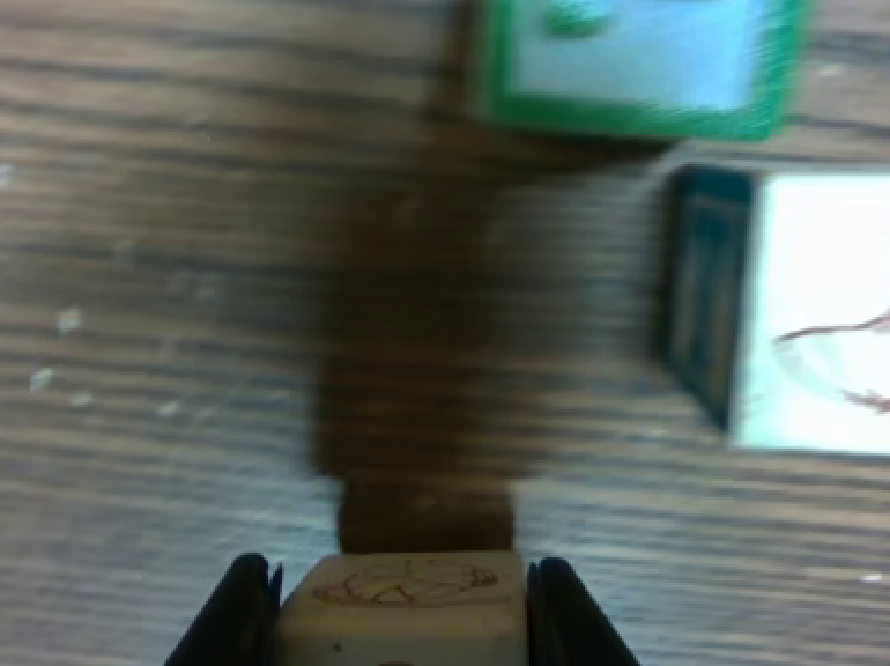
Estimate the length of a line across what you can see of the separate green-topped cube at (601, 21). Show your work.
Physical span ≈ 3.0 cm
Edge pixels: (483, 19), (802, 26)
Span in pixels = √((802 - 483)² + (26 - 19)²) = 319 px
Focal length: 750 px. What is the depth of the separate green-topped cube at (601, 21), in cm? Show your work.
Distance from the camera = focal length × physical span / span in pixels = 750 × 3.0 / 319 = 7.1 cm
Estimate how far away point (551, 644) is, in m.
0.075
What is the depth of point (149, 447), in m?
0.116
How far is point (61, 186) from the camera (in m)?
0.107
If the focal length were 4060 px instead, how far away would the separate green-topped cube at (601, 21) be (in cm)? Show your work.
Distance from the camera = focal length × physical span / span in pixels = 4060 × 3.0 / 319 = 38.2 cm
